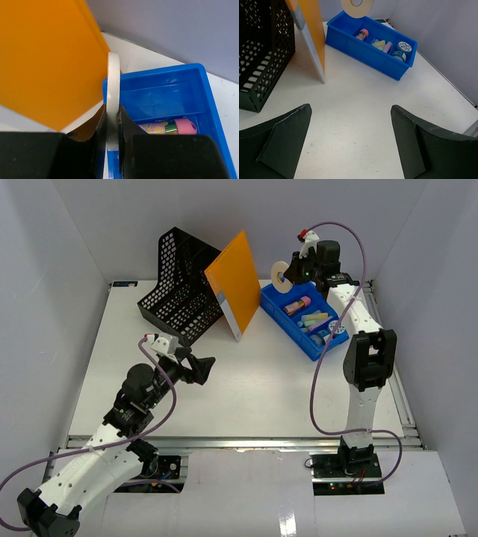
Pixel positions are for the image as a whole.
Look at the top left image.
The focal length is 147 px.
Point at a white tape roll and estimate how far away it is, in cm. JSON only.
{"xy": [113, 81], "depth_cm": 12.4}
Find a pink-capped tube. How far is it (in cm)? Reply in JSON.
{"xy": [179, 127], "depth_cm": 28.4}
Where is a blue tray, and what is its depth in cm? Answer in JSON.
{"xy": [164, 93], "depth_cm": 34.8}
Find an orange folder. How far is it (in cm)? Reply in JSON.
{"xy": [45, 63], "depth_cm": 23.7}
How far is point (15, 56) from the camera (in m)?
0.209
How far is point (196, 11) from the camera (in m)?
0.224
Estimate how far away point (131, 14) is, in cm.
30.4
